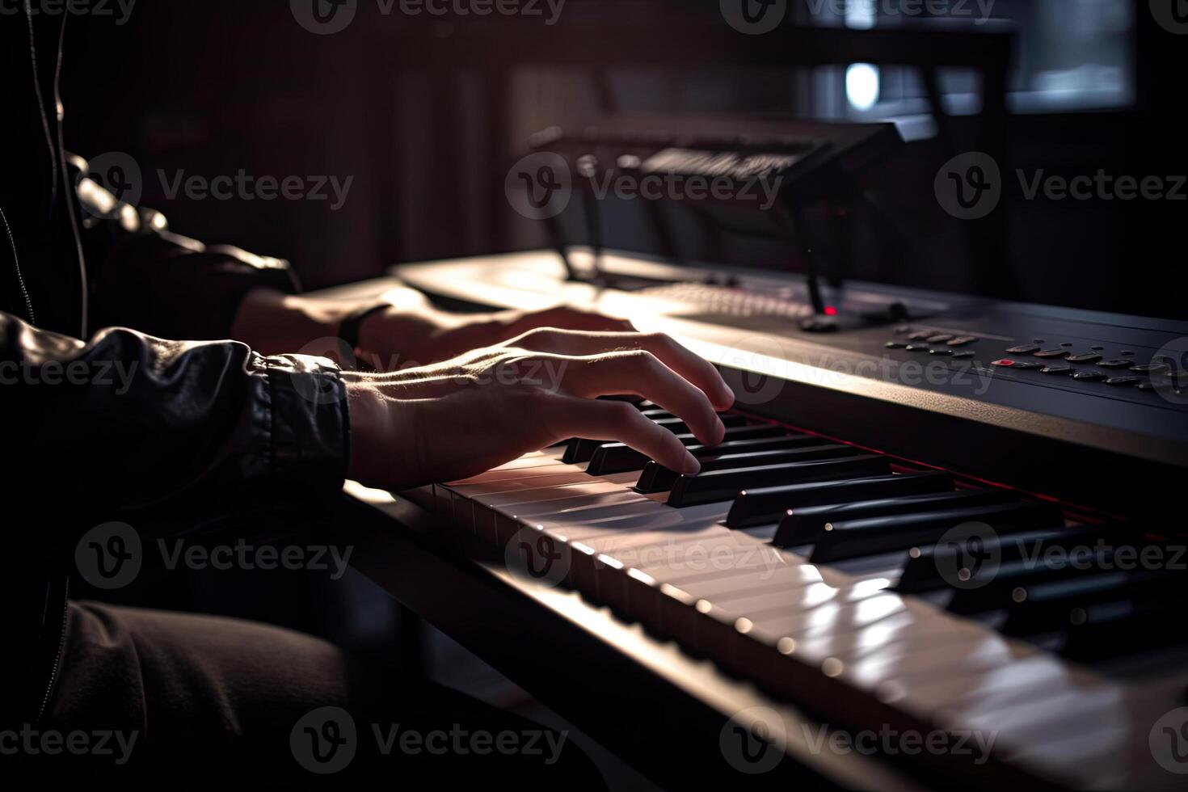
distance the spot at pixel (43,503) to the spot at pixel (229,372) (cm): 8
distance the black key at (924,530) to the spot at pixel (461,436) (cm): 18
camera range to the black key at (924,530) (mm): 543
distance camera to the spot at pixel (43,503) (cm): 54
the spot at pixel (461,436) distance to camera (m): 0.61
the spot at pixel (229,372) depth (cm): 57
